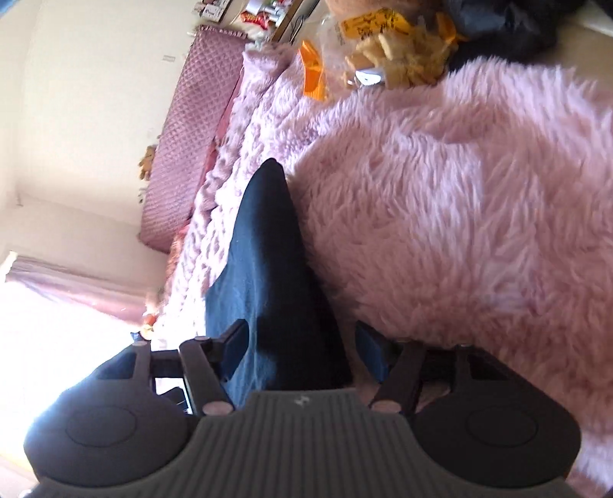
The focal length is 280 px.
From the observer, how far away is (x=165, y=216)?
2332 mm

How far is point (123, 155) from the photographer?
6.942 feet

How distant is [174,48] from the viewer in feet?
5.250

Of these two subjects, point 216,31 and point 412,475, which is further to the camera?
point 216,31

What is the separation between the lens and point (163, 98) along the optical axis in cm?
186.9

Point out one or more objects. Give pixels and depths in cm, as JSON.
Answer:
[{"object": "snack bag", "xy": [387, 42], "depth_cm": 17.0}, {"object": "pants", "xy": [276, 276], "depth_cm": 13.0}, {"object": "quilted mauve headboard", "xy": [184, 153], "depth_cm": 197.6}]

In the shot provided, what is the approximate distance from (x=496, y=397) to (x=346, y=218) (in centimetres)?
11.5

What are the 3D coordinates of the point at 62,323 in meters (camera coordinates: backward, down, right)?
(-1.912, 0.612, -2.235)

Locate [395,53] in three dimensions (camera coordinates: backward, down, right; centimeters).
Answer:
(-17.2, -15.9, 7.3)

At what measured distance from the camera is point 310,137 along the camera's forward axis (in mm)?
232

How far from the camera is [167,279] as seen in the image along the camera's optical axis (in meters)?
2.244

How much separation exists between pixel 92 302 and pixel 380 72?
8.266 ft

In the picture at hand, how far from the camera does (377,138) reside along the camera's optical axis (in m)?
0.157

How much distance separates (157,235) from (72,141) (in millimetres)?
1310

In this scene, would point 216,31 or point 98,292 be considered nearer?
point 216,31

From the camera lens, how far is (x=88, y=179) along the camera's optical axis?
2.159 meters

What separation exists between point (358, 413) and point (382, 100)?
18.4 centimetres
